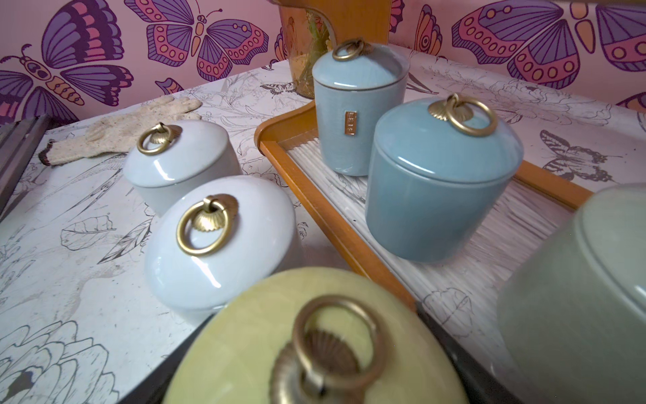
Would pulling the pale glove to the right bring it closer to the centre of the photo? yes
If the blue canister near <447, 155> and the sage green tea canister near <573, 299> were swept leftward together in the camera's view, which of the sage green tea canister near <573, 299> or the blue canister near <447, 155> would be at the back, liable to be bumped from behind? the sage green tea canister
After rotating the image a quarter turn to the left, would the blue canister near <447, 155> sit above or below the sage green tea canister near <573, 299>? below
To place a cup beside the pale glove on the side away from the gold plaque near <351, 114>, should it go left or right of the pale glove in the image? left
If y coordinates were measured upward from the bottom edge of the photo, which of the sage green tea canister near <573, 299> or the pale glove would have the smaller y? the sage green tea canister
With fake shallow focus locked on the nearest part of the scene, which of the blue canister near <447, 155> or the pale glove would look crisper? the blue canister
